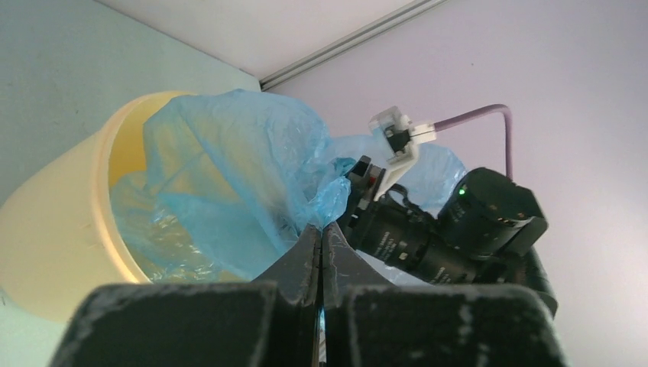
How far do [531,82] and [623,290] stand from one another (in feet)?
1.578

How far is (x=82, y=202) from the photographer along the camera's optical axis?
10.10 inches

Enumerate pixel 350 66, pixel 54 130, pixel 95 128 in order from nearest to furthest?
1. pixel 54 130
2. pixel 95 128
3. pixel 350 66

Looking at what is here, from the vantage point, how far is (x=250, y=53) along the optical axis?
2.820 feet

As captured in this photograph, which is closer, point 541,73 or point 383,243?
point 383,243

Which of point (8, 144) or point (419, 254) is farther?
point (8, 144)

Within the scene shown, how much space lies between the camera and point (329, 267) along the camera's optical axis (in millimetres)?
89

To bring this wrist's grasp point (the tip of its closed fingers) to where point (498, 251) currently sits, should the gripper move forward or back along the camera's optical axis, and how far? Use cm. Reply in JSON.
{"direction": "forward", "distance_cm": 12.0}

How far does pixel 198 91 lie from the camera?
73.5cm

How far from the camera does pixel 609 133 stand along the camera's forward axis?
68.0 centimetres

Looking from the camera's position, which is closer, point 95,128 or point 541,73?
point 95,128

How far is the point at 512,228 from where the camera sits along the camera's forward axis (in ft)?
0.790

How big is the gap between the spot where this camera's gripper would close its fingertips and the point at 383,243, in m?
0.155

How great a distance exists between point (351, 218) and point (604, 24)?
2.560 ft

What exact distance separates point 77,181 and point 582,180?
34.44 inches

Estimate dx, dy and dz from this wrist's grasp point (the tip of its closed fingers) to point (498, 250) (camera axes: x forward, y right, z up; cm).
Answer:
(11.9, 14.4, -3.6)

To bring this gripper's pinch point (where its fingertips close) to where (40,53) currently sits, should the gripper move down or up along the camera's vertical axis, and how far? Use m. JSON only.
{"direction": "up", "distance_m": 0.205}

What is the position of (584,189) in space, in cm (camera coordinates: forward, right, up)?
(70.1, 55.8, -0.9)

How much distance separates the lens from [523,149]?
2.455 feet

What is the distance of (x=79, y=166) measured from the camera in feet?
0.877

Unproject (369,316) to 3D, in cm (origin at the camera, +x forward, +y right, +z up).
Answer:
(3.2, 0.4, -1.3)

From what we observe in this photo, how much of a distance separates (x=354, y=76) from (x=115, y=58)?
0.573m

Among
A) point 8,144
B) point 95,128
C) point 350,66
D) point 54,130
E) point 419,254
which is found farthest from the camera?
point 350,66

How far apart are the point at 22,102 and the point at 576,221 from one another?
100.3cm

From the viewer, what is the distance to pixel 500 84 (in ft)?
2.509

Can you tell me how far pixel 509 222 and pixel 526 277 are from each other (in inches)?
3.29

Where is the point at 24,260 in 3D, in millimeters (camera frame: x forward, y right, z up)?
(321, -298, -75)
